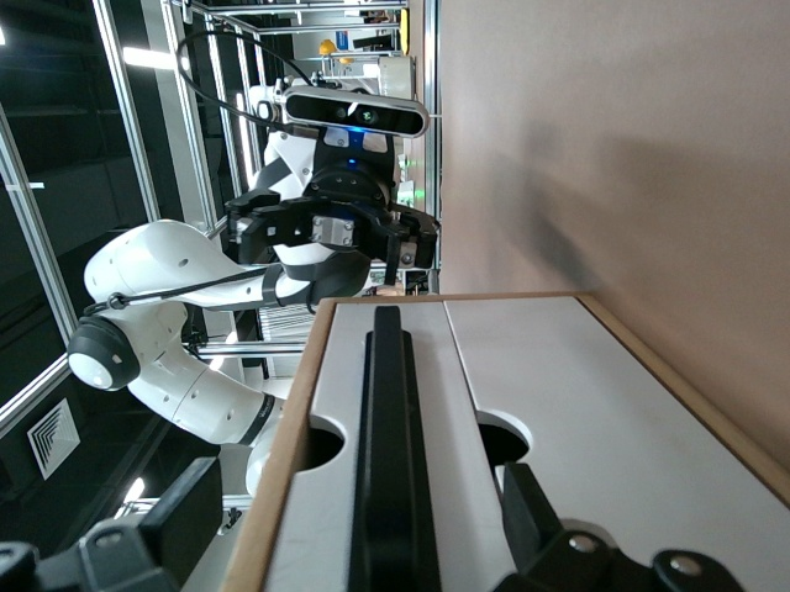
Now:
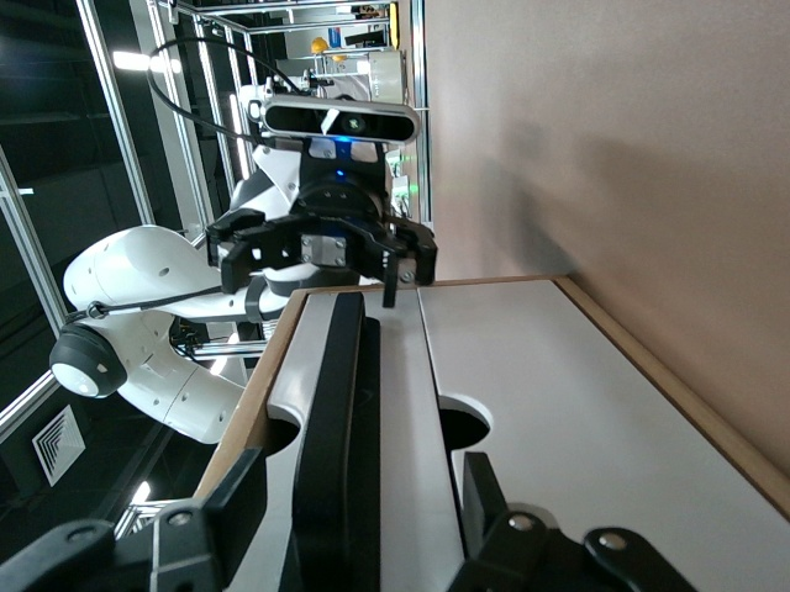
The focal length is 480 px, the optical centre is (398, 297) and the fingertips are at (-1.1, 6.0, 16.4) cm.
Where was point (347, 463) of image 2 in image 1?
[412, 476]
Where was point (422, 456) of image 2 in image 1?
[467, 471]
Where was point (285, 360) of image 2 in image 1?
[322, 370]
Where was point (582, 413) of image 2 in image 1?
[617, 434]
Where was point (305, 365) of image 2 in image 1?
[343, 376]
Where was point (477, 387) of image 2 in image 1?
[513, 404]
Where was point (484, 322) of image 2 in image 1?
[513, 338]
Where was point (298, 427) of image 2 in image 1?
[341, 438]
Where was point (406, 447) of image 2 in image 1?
[451, 461]
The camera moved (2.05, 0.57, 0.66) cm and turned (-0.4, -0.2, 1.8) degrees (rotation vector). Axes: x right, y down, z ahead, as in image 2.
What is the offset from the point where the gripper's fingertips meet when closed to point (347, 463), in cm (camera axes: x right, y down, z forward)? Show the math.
Match in image 1: (412, 476)
Lens distortion: small
With the camera's turn undone = (412, 476) rotated by (0.4, 0.2, -1.8) degrees = (419, 472)
Shift in x = 419 - 347 = 72 px
Pixels from centre = 419 - 398 = 21 px
Depth = (focal length × move right - pixels from centre × move ahead) / shift = (480 × 2.05 - 21 × 0.66) / 72 = (984 - 13.86) / 72 = 970.14 / 72 = 13.5 cm
Right of the camera = (x - centre x) × depth / focal length = (347 - 398) × 13.5 / 480 = -1.4 cm
Down from the camera = (y - centre y) × depth / focal length = (463 - 297) × 13.5 / 480 = 4.7 cm
From the fingertips = (right, down, depth) - fingertips = (-1.4, 4.7, 13.5) - (-1.1, 6.0, 16.4) = (-0.3, -1.3, -2.9) cm
Between the fingers? maybe
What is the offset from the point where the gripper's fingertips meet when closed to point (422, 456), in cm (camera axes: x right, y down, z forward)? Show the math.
Match in image 1: (467, 471)
Lens distortion: small
With the camera's turn undone = (467, 471) rotated by (0.4, 0.2, -1.8) degrees = (474, 465)
Shift in x = 474 - 422 = 52 px
Pixels from centre = 474 - 398 = 76 px
Depth = (focal length × move right - pixels from centre × move ahead) / shift = (480 × 2.05 - 76 × 0.66) / 52 = (984 - 50.16) / 52 = 933.84 / 52 = 18.0 cm
Right of the camera = (x - centre x) × depth / focal length = (422 - 398) × 18.0 / 480 = 0.9 cm
Down from the camera = (y - centre y) × depth / focal length = (456 - 297) × 18.0 / 480 = 6.0 cm
From the fingertips = (right, down, depth) - fingertips = (0.9, 6.0, 18.0) - (-1.1, 6.0, 16.4) = (2.0, 0.0, 1.6) cm
Between the fingers? no
